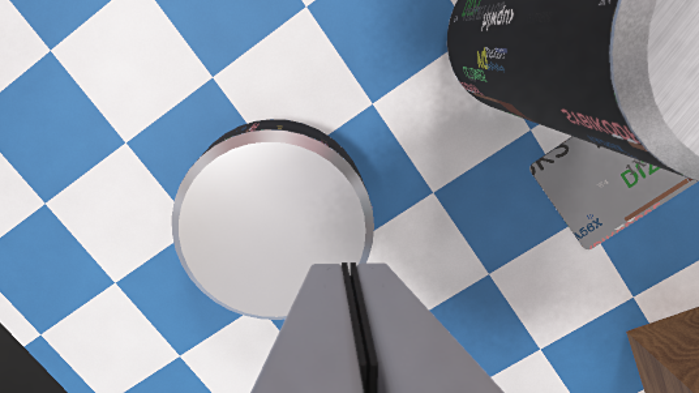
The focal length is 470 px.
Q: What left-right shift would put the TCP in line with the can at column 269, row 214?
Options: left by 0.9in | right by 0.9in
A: left by 0.9in
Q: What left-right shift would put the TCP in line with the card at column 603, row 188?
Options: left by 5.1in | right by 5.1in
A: right by 5.1in
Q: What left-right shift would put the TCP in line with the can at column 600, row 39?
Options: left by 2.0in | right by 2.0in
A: right by 2.0in
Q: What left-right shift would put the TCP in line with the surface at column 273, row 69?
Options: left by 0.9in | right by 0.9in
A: left by 0.9in
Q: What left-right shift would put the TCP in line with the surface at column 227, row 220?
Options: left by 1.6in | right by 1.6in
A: left by 1.6in
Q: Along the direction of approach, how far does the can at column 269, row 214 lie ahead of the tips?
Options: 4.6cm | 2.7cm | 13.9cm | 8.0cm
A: 8.0cm
